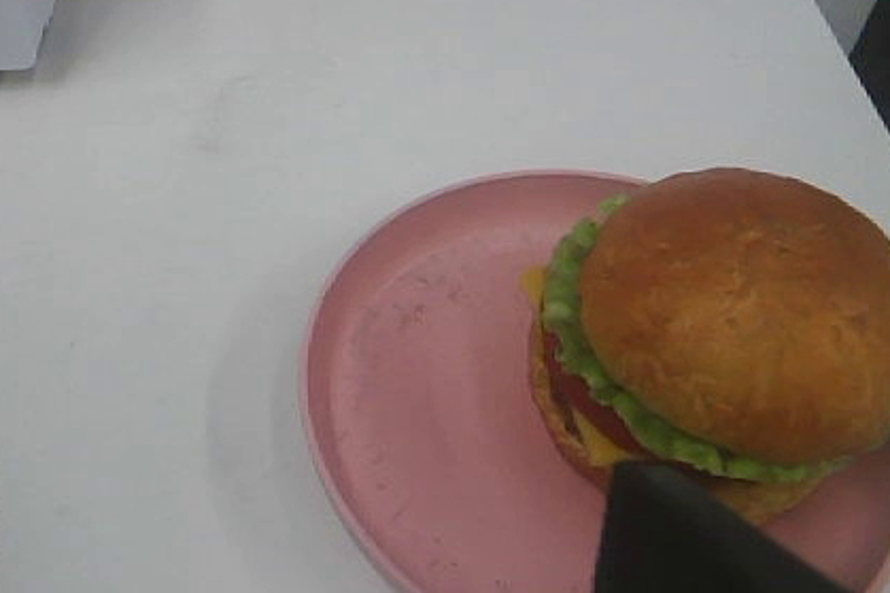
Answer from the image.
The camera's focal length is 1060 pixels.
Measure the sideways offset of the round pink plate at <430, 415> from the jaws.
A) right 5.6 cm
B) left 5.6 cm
A)
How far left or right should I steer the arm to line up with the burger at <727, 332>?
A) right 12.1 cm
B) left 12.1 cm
A)
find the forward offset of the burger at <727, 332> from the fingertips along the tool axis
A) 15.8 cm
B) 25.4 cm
A)
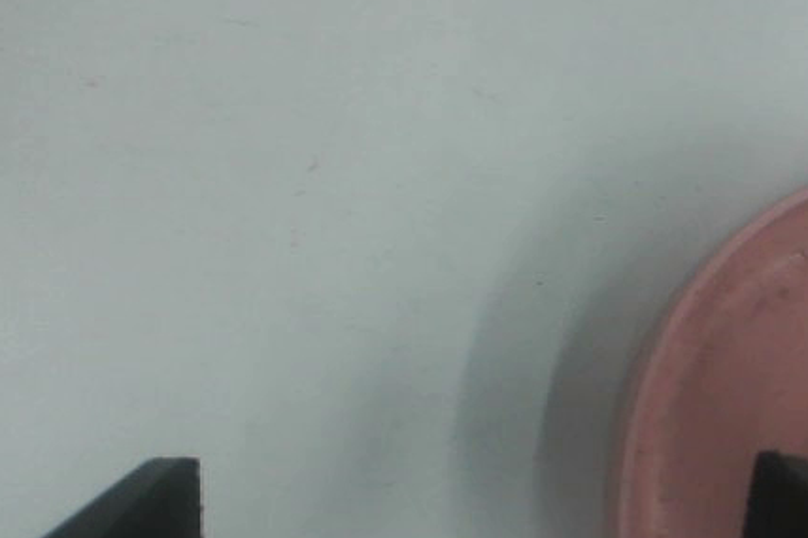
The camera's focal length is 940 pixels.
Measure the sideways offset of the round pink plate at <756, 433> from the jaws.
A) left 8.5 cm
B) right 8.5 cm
B)
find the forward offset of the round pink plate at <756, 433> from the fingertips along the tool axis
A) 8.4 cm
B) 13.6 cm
B)
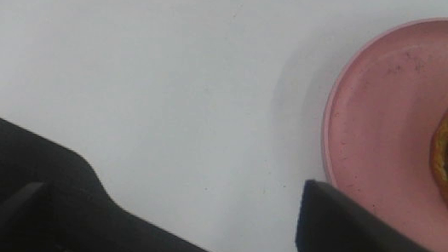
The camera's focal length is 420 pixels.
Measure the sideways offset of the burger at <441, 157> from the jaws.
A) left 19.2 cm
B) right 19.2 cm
B)
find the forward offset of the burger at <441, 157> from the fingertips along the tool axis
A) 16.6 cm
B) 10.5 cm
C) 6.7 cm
A)
